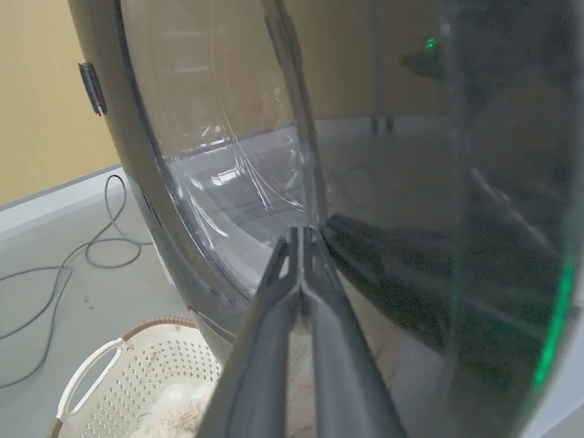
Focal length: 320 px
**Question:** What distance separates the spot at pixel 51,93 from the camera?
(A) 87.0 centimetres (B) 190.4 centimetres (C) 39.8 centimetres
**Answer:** (A)

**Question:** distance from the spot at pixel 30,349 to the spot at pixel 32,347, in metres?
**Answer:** 0.005 metres.

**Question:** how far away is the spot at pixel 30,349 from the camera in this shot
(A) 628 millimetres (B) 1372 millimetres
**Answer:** (A)

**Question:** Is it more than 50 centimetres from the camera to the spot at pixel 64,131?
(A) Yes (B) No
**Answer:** (A)

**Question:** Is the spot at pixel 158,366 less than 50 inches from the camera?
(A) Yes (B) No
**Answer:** (A)

